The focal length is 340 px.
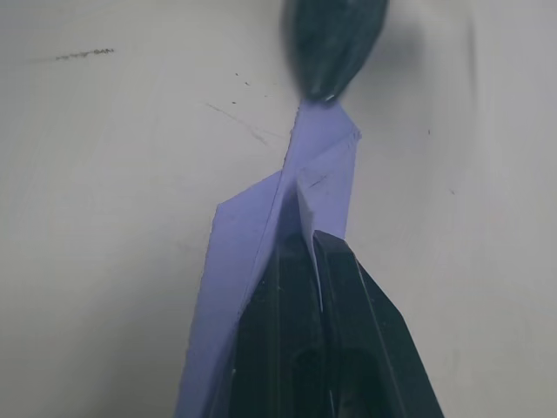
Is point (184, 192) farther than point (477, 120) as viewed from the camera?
No

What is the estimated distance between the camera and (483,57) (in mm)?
179

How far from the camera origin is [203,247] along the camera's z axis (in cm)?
8.9

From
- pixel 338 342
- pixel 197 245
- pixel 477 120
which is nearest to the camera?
pixel 338 342

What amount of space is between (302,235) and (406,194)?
0.171 feet

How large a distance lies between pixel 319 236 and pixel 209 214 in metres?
0.030

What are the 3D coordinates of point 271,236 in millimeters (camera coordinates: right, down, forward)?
(-2, 8, 94)

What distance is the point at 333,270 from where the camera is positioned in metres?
0.072

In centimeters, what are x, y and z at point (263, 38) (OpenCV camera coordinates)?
(-0.5, -5.9, 11.8)

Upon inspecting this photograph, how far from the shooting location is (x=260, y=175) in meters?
0.103

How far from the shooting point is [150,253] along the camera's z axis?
3.31 inches

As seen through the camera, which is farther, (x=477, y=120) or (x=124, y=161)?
(x=477, y=120)

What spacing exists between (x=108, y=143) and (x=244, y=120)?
40mm

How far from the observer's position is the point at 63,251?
0.078 meters

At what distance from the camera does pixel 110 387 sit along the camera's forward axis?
7.2 centimetres

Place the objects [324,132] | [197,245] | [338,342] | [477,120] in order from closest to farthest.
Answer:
[338,342], [197,245], [324,132], [477,120]

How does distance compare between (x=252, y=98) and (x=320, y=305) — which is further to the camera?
(x=252, y=98)

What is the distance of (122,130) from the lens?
92 millimetres

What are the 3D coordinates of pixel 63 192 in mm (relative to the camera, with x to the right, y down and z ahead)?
(-52, -3, 81)

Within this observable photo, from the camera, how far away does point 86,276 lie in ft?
0.255

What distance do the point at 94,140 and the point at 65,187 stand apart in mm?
14

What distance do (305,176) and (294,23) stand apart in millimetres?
59
